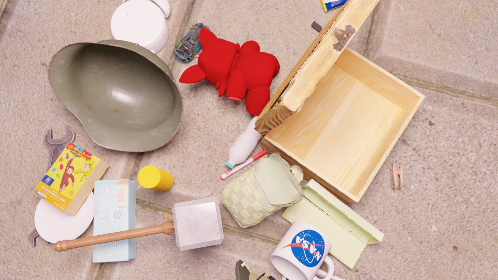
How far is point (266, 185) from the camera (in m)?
0.688
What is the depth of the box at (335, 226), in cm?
74.5
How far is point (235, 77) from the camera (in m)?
0.724
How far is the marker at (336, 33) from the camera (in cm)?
84.9
